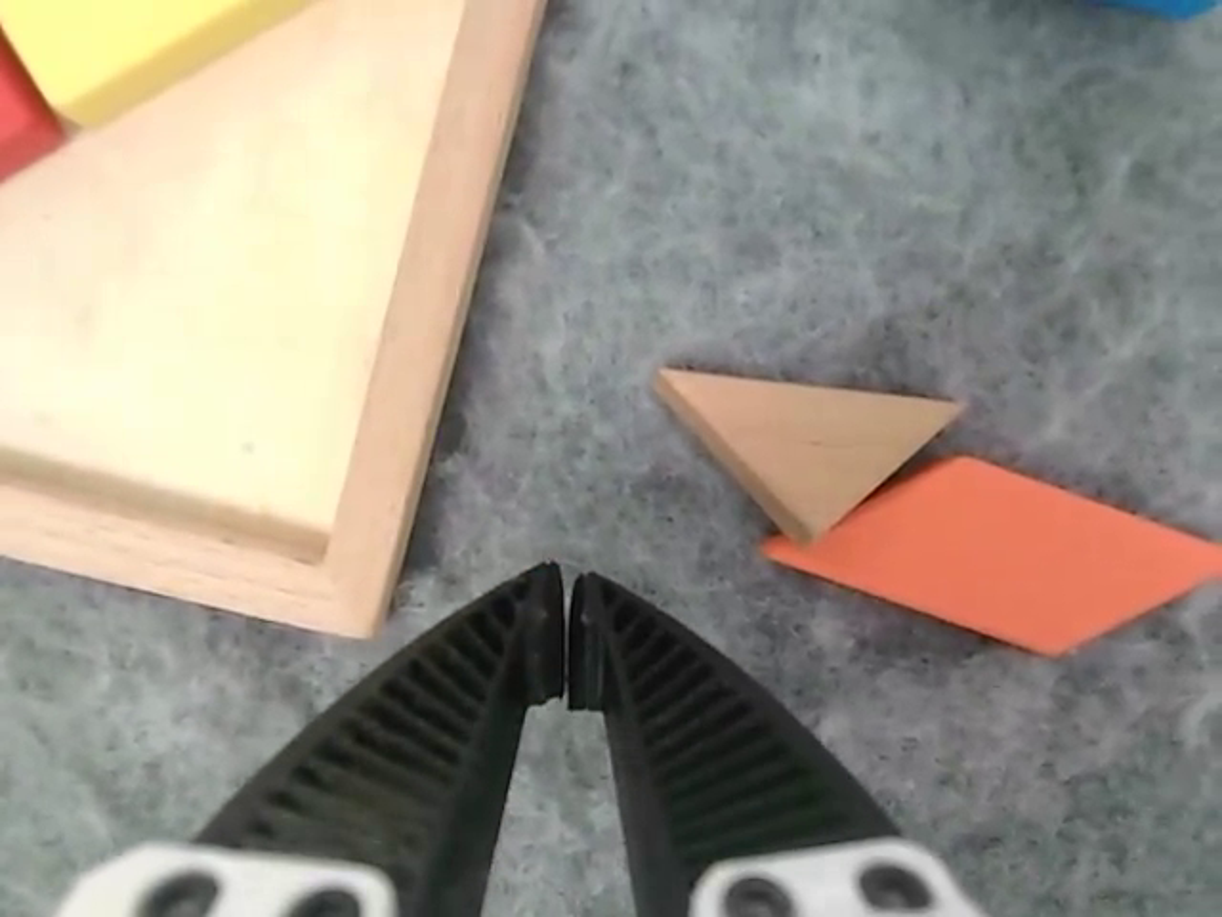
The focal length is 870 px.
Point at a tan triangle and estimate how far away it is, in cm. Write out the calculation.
Position in the image: (808, 449)
Edge pixels: (791, 536), (808, 386)
Span in pixels = √((808 − 791)² + (536 − 386)²) = 151 px
Real span ≈ 2.3 cm
Depth = focal length × real span ÷ span in pixels = 870 × 2.3 ÷ 151 = 13.3 cm
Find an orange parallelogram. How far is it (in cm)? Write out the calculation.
Position in the image: (978, 545)
Edge pixels: (969, 627), (1022, 475)
Span in pixels = √((1022 − 969)² + (627 − 475)²) = 161 px
Real span ≈ 2.5 cm
Depth = focal length × real span ÷ span in pixels = 870 × 2.5 ÷ 161 = 13.5 cm
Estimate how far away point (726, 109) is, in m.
0.136
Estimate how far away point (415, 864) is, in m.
0.077
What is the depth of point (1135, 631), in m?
0.145
